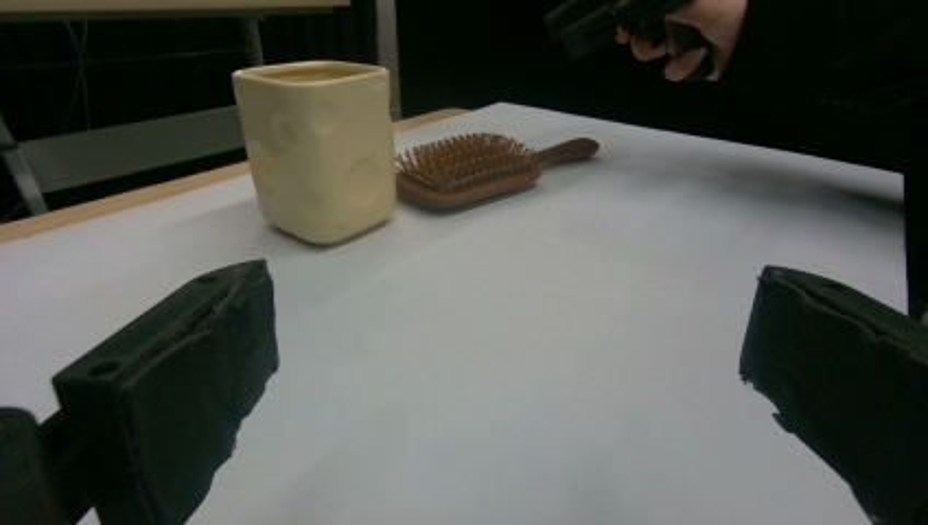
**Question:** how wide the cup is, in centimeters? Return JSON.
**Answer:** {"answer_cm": 10.0}

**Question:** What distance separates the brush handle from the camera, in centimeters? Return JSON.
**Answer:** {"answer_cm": 49.0}

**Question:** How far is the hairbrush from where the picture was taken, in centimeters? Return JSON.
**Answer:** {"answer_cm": 39.1}

